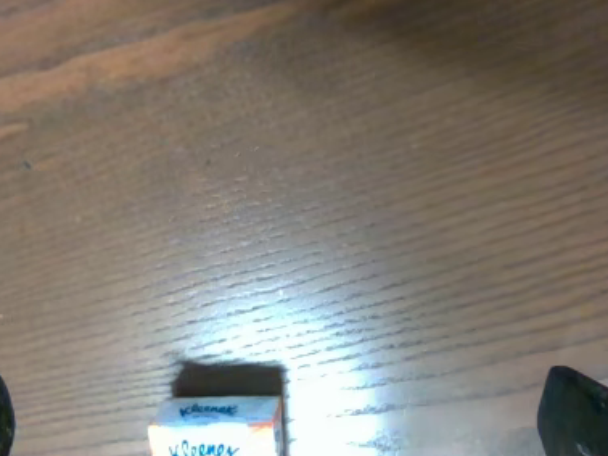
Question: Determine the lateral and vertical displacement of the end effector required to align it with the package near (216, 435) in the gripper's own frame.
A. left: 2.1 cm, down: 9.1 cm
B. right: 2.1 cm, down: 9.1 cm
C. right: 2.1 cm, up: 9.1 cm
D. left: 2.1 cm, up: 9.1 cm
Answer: A. left: 2.1 cm, down: 9.1 cm

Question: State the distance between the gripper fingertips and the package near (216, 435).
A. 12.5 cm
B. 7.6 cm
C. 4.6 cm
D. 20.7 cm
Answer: A. 12.5 cm

